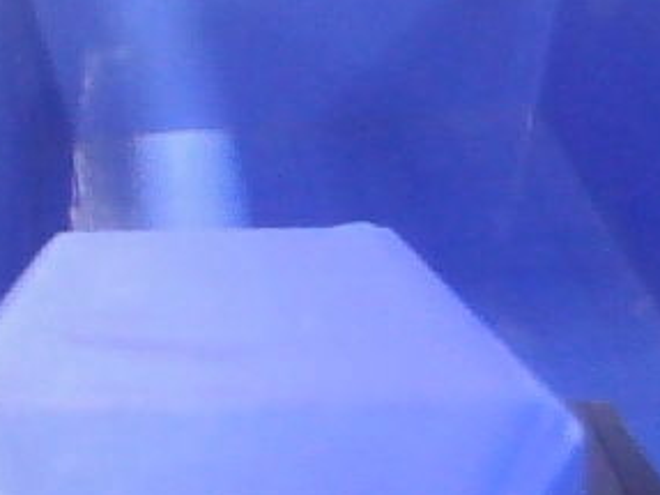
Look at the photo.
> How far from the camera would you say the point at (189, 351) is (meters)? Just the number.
0.085
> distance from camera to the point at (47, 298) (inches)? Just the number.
3.8
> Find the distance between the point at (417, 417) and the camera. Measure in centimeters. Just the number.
7.6
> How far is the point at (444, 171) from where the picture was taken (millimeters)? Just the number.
667
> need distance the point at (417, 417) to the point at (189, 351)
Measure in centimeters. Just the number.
1.9
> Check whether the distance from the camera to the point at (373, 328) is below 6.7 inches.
yes
